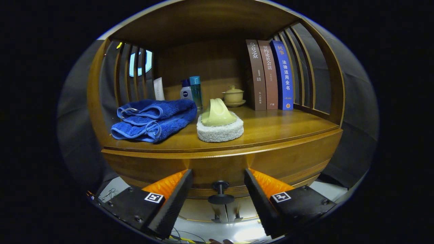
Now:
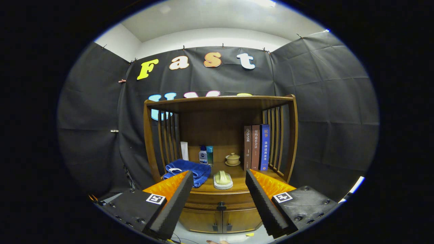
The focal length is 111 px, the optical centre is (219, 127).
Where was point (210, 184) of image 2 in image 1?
[192, 133]
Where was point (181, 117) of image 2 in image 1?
[157, 54]
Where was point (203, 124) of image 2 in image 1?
[186, 56]
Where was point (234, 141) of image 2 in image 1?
[232, 73]
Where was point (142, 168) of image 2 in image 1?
hidden
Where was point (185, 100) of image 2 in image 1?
moved
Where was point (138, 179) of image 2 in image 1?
hidden
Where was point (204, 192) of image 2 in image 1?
[172, 150]
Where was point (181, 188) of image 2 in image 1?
on the gripper
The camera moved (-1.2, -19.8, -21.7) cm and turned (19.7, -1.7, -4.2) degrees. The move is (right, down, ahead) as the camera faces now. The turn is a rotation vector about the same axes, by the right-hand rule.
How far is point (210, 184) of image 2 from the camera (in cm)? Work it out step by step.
Same point in image 1: (192, 133)
Lens distortion: too large to triangulate
Depth by eye ≈ 40.7 cm
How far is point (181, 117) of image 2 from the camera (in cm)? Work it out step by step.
Same point in image 1: (157, 54)
Lens distortion: too large to triangulate
Depth by eye ≈ 70.7 cm
